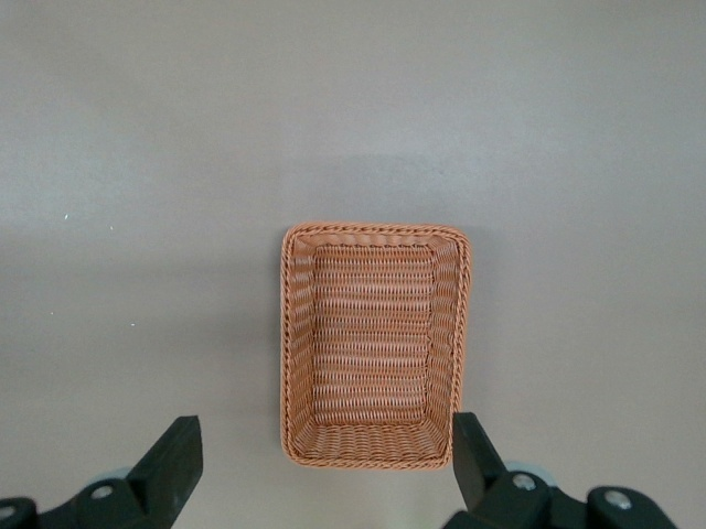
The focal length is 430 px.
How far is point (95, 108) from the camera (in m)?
0.58
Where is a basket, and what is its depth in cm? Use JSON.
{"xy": [376, 292], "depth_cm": 60.7}
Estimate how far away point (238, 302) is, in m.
0.62
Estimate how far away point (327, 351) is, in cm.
62.1
